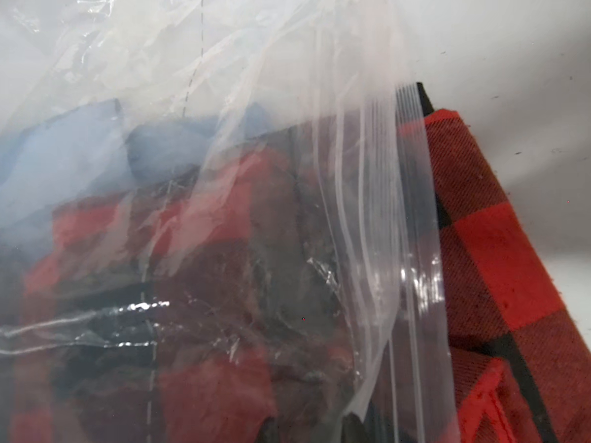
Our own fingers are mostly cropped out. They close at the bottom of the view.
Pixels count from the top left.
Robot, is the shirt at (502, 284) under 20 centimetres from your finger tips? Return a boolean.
True
